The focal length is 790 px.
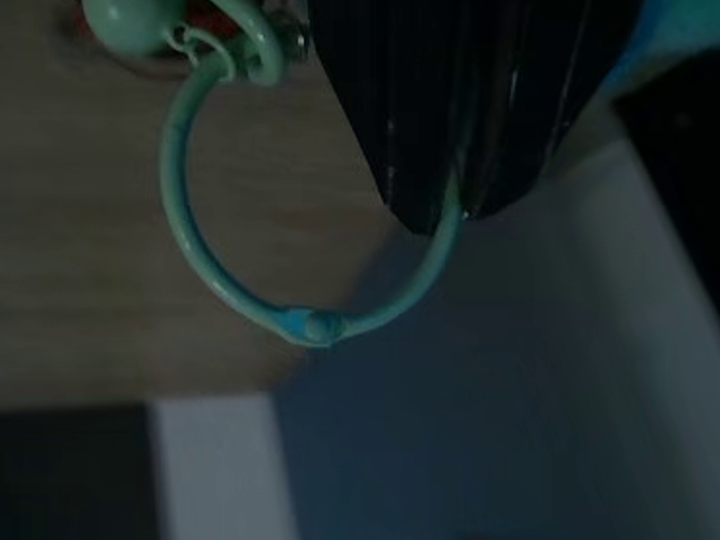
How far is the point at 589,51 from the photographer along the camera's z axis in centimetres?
7.6

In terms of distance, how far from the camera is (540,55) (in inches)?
2.94

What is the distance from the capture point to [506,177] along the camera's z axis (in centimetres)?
9.2

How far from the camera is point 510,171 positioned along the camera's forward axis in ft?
0.30

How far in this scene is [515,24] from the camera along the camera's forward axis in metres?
0.07

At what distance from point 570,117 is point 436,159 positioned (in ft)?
0.05

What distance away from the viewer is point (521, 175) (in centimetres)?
9.2

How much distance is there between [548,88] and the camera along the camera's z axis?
0.08 meters

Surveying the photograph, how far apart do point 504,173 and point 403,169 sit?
0.039ft

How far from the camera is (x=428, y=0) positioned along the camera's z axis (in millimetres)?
70

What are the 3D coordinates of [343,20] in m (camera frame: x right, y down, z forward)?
(-0.002, -0.024, 0.076)

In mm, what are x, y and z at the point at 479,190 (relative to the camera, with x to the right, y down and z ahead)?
(14, -10, 94)
